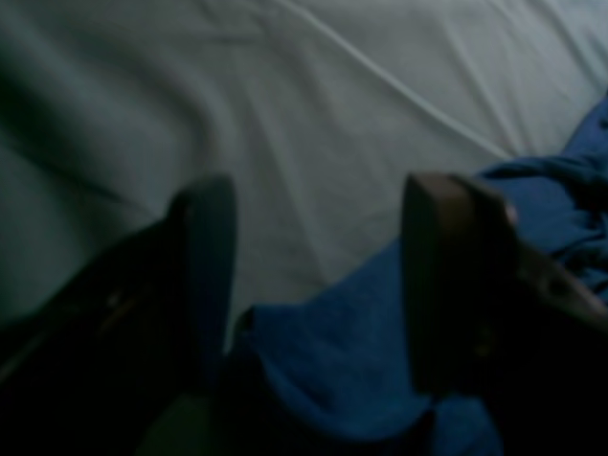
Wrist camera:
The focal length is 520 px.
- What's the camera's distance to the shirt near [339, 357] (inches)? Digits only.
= 10.5
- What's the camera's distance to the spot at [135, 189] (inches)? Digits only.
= 9.3
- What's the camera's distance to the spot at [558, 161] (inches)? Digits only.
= 17.6
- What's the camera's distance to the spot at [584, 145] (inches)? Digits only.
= 20.5
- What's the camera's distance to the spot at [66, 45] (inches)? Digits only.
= 9.0
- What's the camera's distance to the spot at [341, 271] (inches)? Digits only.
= 11.9
